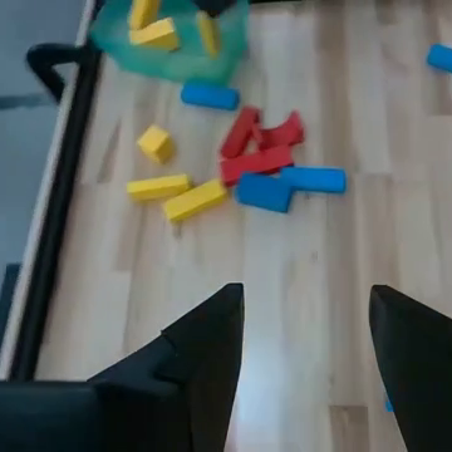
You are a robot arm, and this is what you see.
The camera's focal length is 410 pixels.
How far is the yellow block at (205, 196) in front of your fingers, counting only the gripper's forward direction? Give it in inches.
14.6 inches
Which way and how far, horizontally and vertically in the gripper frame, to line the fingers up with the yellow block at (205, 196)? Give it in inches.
3.5 inches left, then 2.8 inches down
